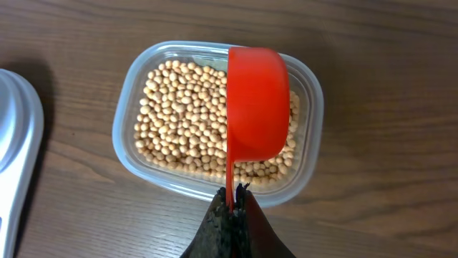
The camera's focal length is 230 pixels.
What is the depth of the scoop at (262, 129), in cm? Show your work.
True size ~ 2.9 cm
Opposite edges: (227, 129), (287, 129)
Apparent size = 287 - 227 = 60 px
Distance from the camera = focal length * true size / apparent size = 230 * 2.9 / 60 = 11.1 cm
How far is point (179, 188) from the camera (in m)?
0.177
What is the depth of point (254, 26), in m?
0.266
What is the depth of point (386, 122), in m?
0.230
